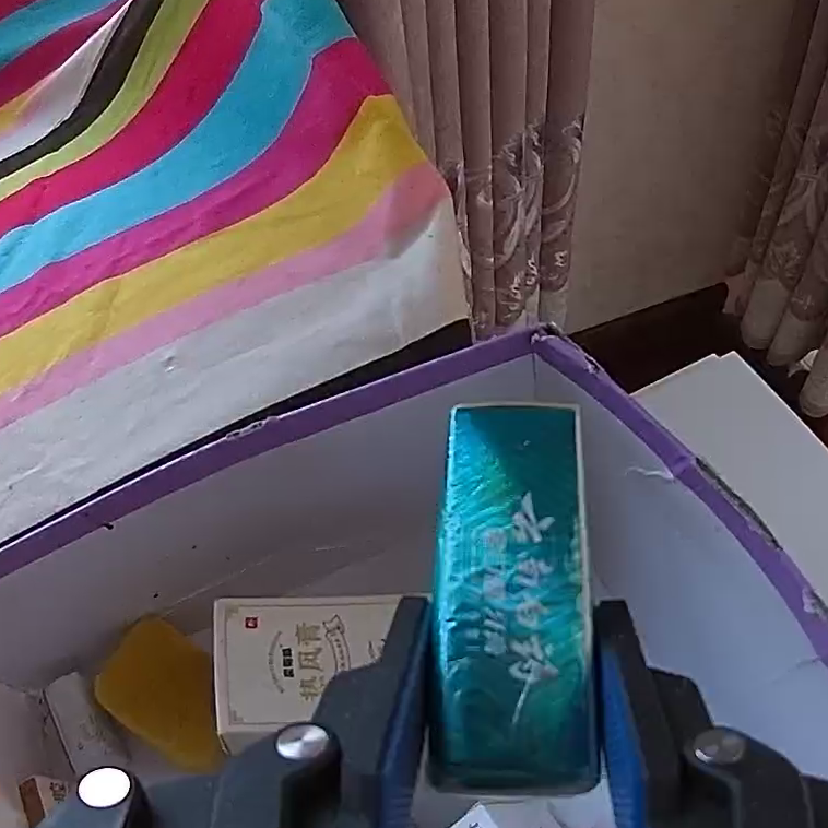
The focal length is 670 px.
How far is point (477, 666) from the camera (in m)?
0.10
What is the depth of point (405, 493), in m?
0.29
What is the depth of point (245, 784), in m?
0.07
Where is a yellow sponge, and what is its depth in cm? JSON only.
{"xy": [156, 679], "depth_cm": 24.4}
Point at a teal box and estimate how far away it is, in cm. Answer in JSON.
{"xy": [515, 719], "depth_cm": 9.8}
